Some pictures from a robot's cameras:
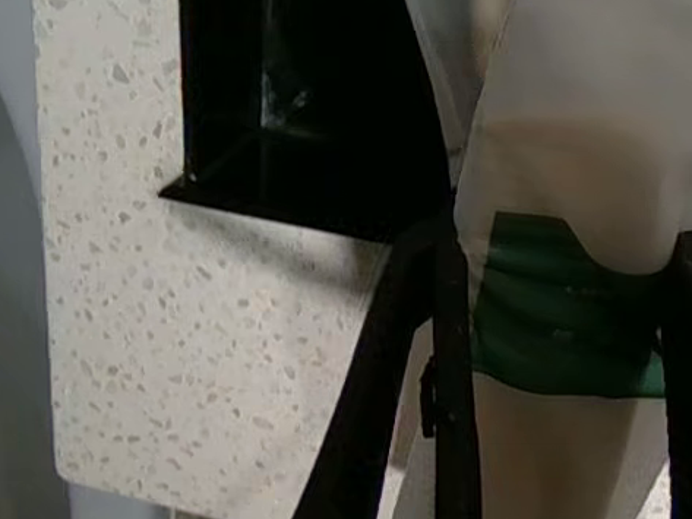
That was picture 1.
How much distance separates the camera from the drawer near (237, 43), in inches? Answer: 9.5
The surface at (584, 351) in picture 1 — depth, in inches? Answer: 4.9
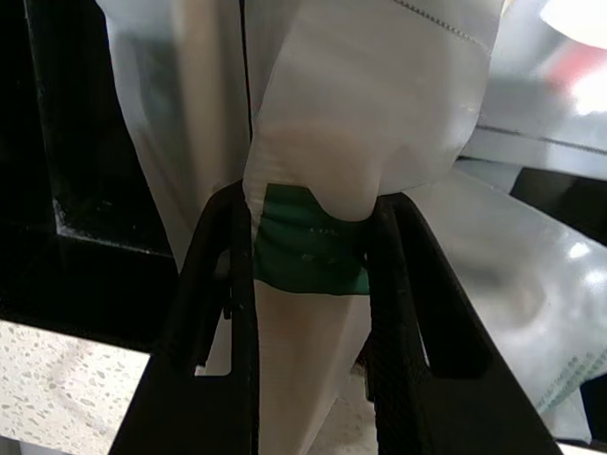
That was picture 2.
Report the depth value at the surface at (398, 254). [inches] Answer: 4.5
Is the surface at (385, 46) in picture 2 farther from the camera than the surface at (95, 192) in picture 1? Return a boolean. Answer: False
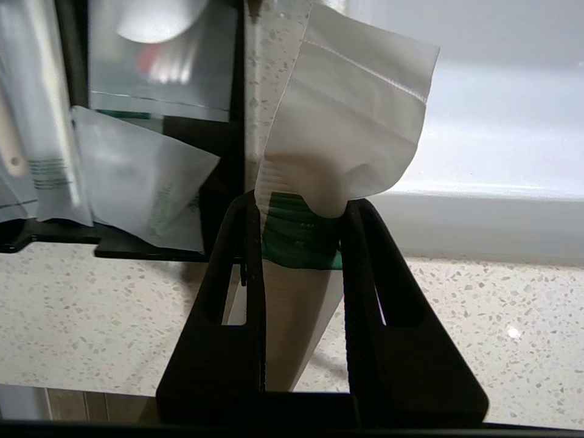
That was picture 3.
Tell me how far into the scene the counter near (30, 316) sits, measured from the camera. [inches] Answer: 10.7
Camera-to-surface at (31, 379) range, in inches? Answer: 11.5
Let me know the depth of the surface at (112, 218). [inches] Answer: 8.2
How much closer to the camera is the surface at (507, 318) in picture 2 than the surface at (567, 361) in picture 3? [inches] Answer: 5.4
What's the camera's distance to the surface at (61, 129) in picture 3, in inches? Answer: 8.1
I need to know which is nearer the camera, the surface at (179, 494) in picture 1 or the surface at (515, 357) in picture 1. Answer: surface at (515, 357) in picture 1
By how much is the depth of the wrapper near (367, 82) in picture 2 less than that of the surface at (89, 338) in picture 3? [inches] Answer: 6.2
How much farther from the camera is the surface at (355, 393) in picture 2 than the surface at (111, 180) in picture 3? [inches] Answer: 1.4
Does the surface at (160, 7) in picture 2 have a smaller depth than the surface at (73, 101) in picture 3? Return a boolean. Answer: True
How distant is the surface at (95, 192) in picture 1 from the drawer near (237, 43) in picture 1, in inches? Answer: 3.3
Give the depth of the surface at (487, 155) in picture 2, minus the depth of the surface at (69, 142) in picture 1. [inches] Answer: -5.7
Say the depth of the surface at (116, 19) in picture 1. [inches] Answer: 10.9
